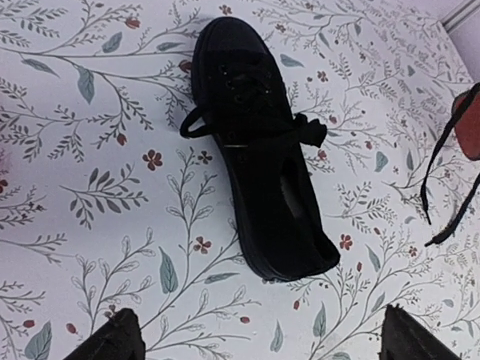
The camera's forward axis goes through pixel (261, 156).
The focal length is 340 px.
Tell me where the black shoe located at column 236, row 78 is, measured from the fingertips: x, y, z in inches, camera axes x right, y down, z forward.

(-0.8, -4.6, 7.3)

